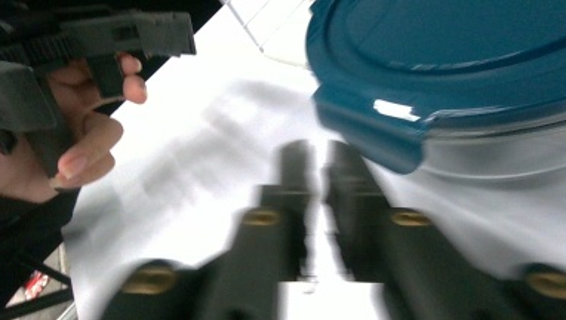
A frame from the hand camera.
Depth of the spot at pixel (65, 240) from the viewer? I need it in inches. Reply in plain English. The estimated depth of the spot at pixel (65, 240) from the camera is 12.8 inches.
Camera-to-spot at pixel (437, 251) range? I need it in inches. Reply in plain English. The spot at pixel (437, 251) is at a depth of 2.4 inches.
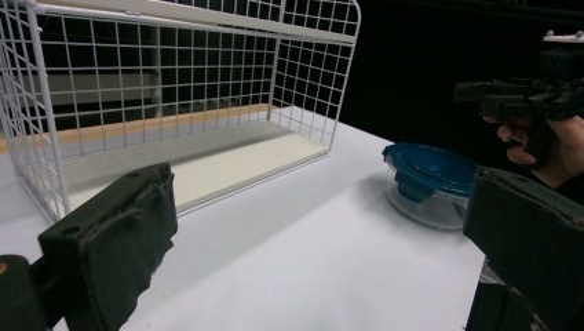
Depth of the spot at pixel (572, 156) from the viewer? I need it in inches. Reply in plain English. The estimated depth of the spot at pixel (572, 156) from the camera is 14.0 inches.
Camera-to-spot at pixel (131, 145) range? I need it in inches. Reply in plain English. The spot at pixel (131, 145) is at a depth of 16.7 inches.
